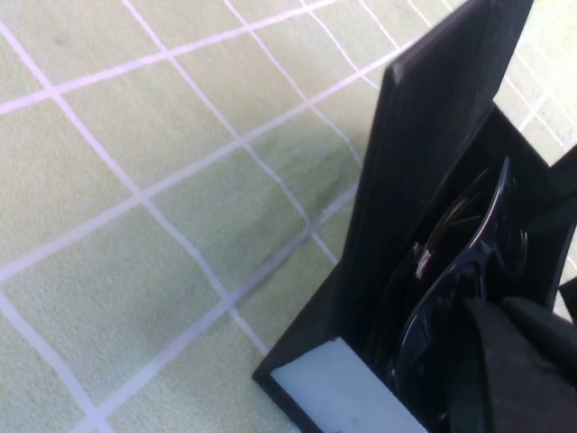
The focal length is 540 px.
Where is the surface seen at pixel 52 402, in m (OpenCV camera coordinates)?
(-0.051, 0.039, 0.120)

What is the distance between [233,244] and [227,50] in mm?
85

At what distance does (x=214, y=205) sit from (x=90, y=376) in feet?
0.209

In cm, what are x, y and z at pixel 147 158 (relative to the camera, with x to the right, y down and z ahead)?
(-4.1, -2.0, 16.5)

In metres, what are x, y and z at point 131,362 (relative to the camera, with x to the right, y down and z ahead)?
(-0.037, 0.034, 0.134)

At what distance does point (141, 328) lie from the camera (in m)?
0.139

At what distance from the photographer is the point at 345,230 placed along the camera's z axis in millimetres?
201

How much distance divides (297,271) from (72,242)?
7.1 centimetres

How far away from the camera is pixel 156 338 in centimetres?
14.0

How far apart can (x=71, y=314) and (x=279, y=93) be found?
0.122m

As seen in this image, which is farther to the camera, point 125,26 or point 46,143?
point 125,26

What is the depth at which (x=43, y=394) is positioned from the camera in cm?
12.0

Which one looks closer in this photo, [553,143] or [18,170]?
[18,170]

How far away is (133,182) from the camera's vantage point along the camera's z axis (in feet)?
0.518

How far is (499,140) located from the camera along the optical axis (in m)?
0.233

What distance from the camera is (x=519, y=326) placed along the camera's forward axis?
89 millimetres

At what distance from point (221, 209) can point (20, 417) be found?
80mm

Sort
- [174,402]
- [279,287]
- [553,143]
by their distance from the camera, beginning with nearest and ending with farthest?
[174,402] → [279,287] → [553,143]

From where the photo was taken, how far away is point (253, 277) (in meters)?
0.166

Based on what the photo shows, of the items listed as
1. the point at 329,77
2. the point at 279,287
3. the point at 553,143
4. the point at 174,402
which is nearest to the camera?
the point at 174,402

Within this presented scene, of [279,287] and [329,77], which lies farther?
[329,77]

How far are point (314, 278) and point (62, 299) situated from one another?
81 mm

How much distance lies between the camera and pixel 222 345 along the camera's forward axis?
15.0cm
